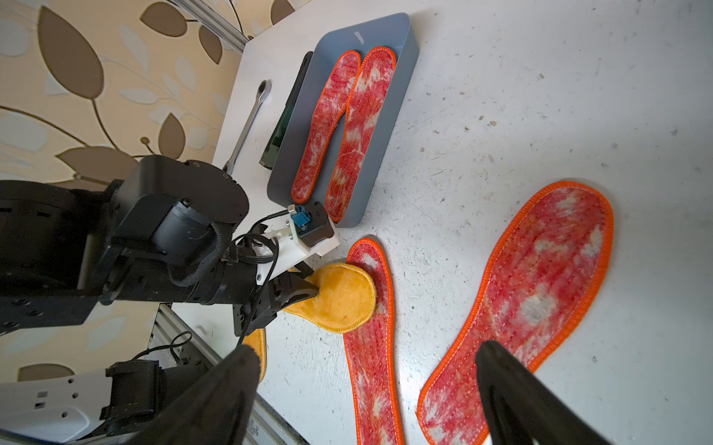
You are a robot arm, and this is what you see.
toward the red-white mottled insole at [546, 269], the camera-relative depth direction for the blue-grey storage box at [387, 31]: closer
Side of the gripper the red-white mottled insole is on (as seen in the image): right
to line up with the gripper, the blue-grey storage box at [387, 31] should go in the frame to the left.
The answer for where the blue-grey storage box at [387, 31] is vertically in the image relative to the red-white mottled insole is up.
